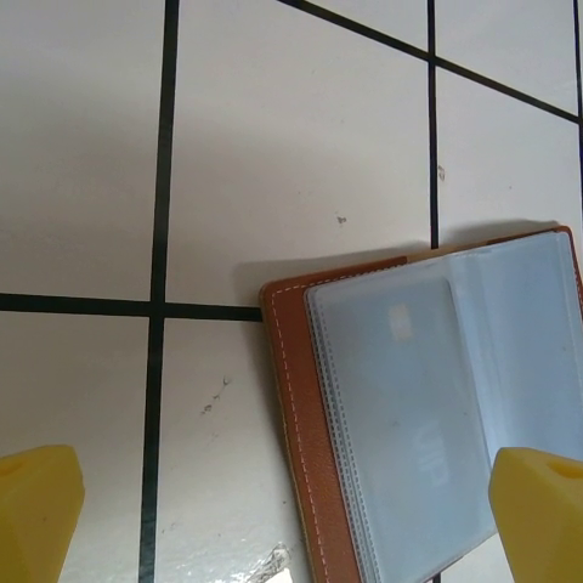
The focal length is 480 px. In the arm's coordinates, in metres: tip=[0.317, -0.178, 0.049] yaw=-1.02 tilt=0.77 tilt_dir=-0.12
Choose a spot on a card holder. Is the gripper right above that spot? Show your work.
Card holder: at (288, 413)
Spot straight below the gripper: (209, 438)
Gap right in the picture ~ 0.019 m
Gap up in the picture ~ 0.006 m
Picture right, in the arm's axes = (cos(yaw), sin(yaw)) = (cos(-1.02), sin(-1.02)) = (0.523, -0.852)
Picture up, in the arm's axes = (-sin(yaw), cos(yaw)) = (0.852, 0.523)
Move = gap right * picture right + gap up * picture up = 0.019 * (0.523, -0.852) + 0.006 * (0.852, 0.523) = (0.015, -0.013) m
Target = tip + move = (0.317, -0.178) + (0.015, -0.013) = (0.332, -0.191) m
Length of the move = sqrt(0.015**2 + (-0.013)**2) = 0.01985 m
Lined up (within 0.02 m)? 0.01985 < 0.02, so yes
